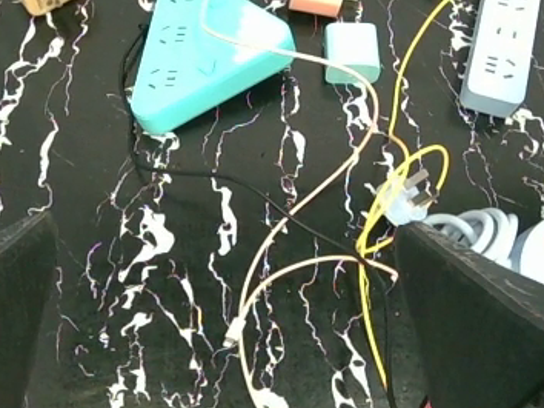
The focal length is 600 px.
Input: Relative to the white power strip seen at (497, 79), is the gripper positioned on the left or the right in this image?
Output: left
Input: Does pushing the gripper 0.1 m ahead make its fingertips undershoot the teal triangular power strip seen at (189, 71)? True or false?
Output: true
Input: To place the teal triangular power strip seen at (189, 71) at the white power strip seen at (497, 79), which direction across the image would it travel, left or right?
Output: right
